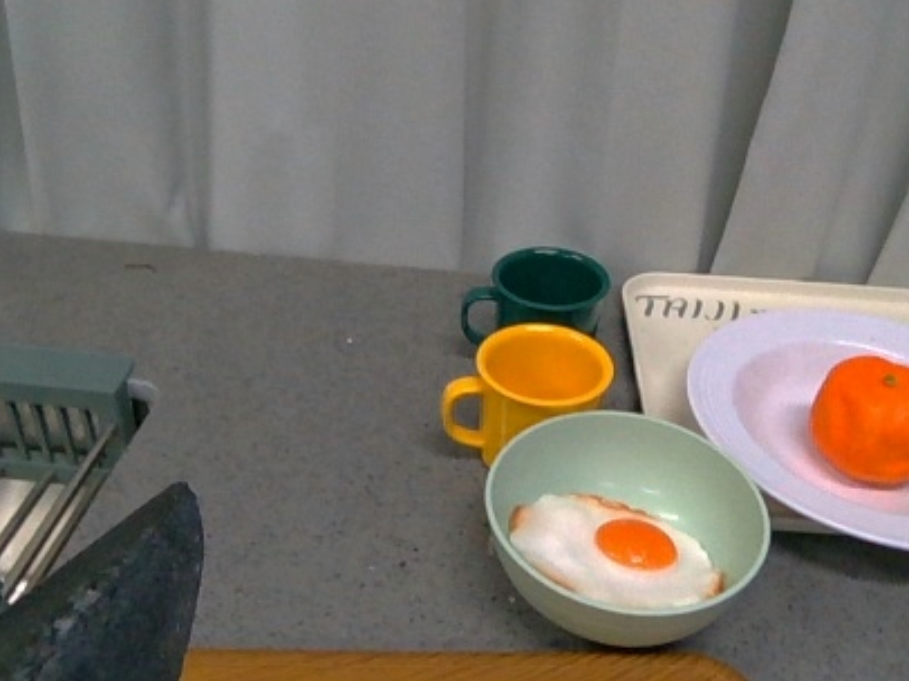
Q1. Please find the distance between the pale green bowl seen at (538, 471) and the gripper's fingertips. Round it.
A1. Roughly 36 cm.

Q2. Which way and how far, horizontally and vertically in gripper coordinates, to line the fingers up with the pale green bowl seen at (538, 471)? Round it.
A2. 2 cm right, 22 cm down.

